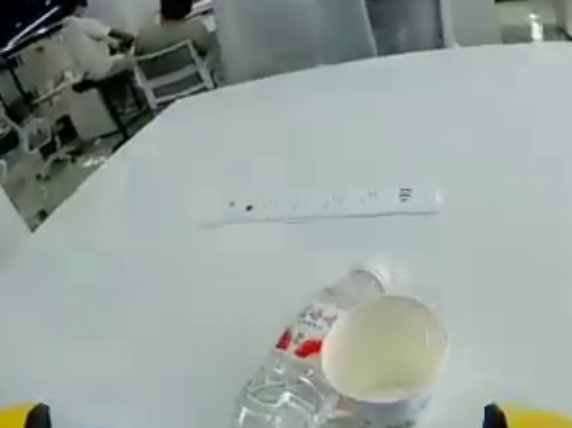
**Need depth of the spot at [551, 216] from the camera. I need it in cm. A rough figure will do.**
36 cm, roughly.

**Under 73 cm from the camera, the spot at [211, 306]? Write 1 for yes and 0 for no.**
1

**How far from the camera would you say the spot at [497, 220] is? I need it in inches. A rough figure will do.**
Somewhere near 15 in.

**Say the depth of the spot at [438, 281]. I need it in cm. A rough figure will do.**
Around 35 cm.

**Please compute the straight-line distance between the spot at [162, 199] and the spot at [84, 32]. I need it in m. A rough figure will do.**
The distance is about 3.17 m.

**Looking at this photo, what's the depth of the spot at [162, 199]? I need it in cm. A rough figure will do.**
Roughly 65 cm.

